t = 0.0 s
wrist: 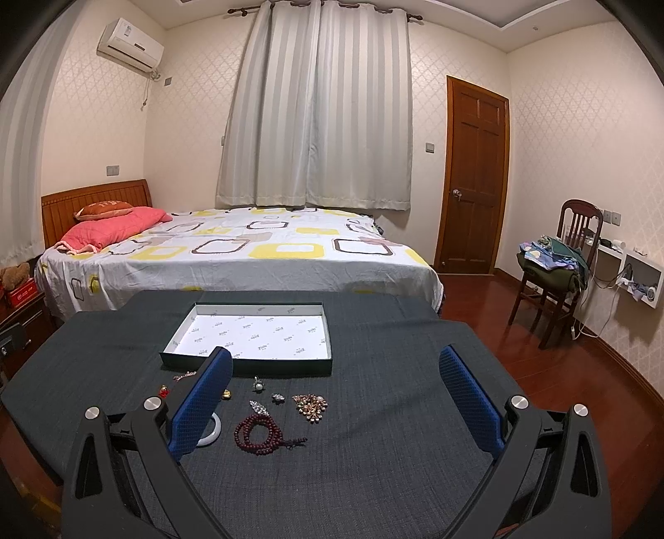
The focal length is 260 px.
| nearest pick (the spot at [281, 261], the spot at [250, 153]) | The spot at [281, 261] |
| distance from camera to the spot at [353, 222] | 1.65 m |
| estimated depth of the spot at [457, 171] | 2.08 m |
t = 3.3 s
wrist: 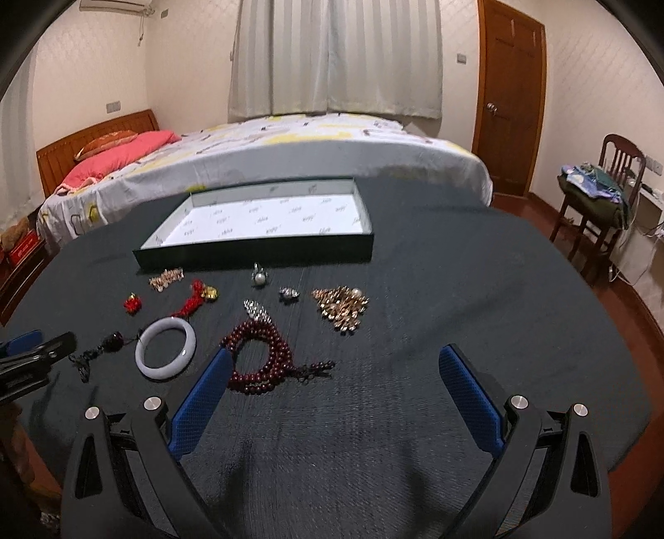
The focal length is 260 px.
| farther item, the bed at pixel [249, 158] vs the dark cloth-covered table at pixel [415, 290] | The bed |
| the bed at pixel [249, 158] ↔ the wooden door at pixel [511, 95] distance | 2.36 m |
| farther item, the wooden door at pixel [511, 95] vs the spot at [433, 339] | The wooden door at pixel [511, 95] |
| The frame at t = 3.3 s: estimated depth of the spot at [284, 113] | 1.62 m |
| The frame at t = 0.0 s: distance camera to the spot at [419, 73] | 1.71 m |
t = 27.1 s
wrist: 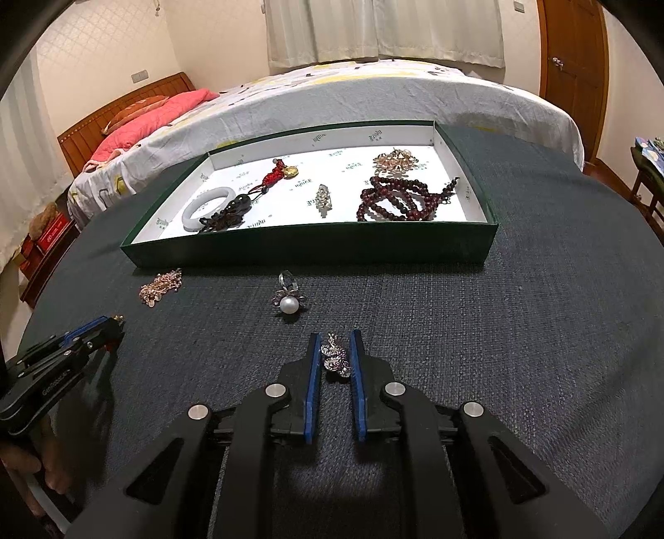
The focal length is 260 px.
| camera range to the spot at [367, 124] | 0.27 m |
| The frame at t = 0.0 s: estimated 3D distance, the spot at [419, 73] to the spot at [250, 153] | 1.74 m |
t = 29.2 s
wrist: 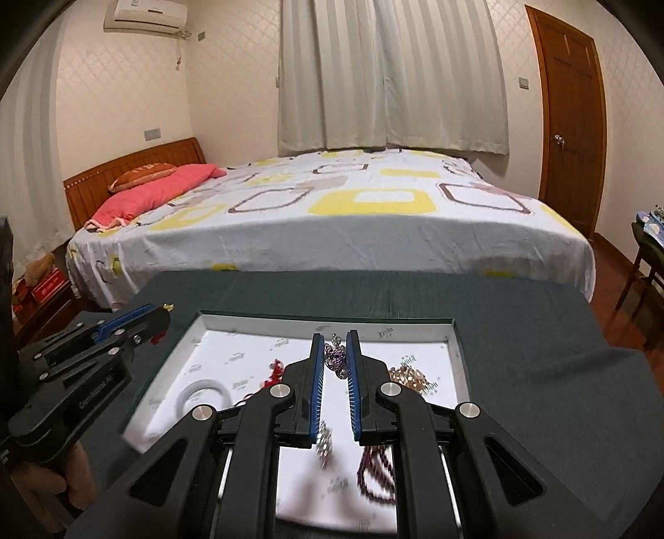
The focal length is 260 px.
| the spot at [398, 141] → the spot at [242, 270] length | 1.49 m |
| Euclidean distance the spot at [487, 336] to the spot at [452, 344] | 0.07 m |
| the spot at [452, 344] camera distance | 0.25 m |
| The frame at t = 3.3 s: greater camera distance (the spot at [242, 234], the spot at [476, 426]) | The spot at [242, 234] |
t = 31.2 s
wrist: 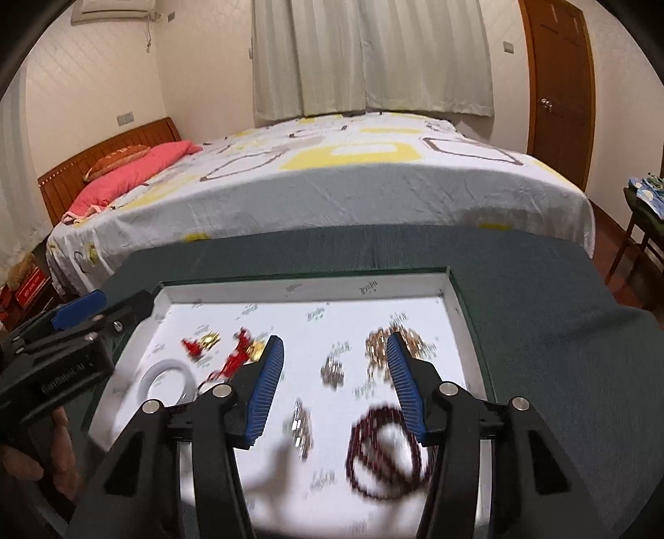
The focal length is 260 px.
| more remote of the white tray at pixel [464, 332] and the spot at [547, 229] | The spot at [547, 229] |
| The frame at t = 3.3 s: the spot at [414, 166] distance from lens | 0.60 m |
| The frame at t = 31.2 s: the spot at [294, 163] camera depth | 0.45 m |
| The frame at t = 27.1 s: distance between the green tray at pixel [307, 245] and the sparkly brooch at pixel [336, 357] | 0.07 m |
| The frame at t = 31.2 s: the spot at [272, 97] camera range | 1.39 m |
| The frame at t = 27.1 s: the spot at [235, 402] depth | 0.12 m |
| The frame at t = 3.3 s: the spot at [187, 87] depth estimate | 1.43 m |
